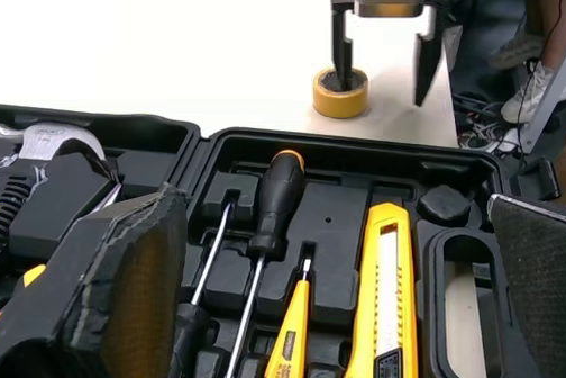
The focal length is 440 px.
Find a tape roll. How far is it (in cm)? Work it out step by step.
Pixel: (331, 102)
Edge pixels: (313, 93), (366, 93)
Size in pixels = 366 − 313 = 53 px
True size ≈ 4.4 cm
Depth = focal length × true size ÷ size in pixels = 440 × 4.4 ÷ 53 = 36.5 cm
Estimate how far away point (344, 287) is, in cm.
22.7
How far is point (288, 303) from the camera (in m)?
0.227
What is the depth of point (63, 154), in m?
0.298
